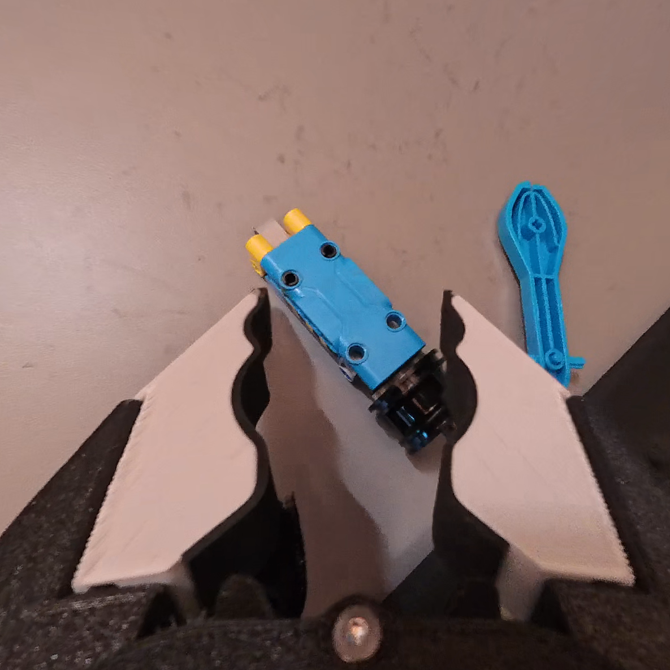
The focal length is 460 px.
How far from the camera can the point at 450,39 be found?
0.196 meters

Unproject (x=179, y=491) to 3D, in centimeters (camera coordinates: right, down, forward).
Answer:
(-2.4, 2.5, 7.4)

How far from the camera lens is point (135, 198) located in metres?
0.165

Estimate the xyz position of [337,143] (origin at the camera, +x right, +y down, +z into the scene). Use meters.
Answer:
(0.002, -0.075, 0.180)

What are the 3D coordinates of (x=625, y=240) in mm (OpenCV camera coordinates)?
(126, -41, 189)

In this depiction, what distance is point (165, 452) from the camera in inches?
3.19

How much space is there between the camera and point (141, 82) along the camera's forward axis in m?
0.173

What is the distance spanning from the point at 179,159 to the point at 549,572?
0.169 meters

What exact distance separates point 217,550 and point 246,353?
0.048 meters

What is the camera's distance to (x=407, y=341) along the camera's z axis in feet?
0.464

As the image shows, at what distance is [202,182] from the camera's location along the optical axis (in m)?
0.169

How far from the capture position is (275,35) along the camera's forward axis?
0.605 feet

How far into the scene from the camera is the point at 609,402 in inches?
6.32

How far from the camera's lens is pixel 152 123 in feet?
0.561
